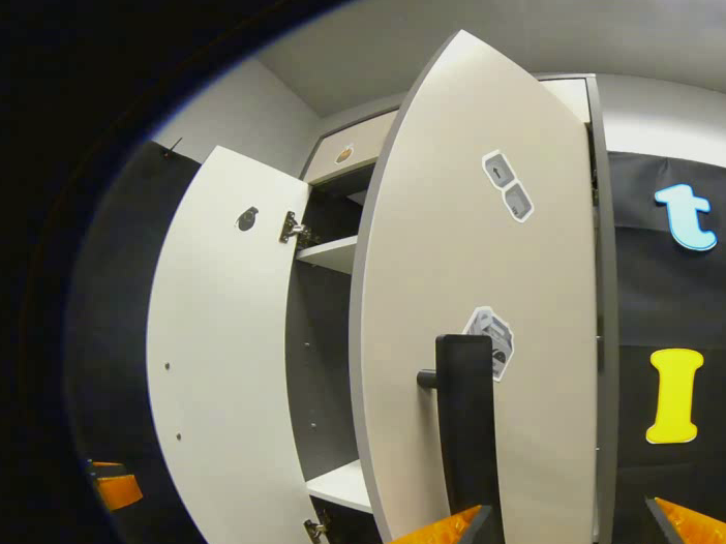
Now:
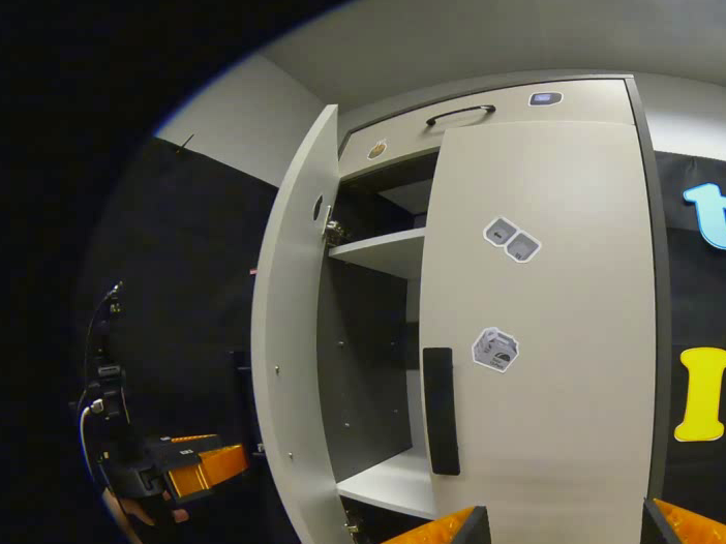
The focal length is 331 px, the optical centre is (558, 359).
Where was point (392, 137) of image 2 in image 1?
[359, 141]
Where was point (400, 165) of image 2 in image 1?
[364, 169]
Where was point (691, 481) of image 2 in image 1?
[665, 483]
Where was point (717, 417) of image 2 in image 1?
[690, 419]
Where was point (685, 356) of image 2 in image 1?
[655, 357]
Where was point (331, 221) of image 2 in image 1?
[297, 225]
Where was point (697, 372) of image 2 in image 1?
[668, 374]
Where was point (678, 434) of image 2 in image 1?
[650, 436]
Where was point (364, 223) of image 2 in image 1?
[331, 226]
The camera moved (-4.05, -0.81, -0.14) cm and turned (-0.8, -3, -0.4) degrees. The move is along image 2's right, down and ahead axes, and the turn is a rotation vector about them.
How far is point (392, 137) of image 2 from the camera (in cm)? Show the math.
Same point in image 1: (359, 141)
Lens distortion: too large to triangulate
Estimated depth ~ 38.7 cm
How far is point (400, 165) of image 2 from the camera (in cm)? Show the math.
Same point in image 1: (364, 169)
Lens distortion: too large to triangulate
Estimated depth ~ 41.3 cm
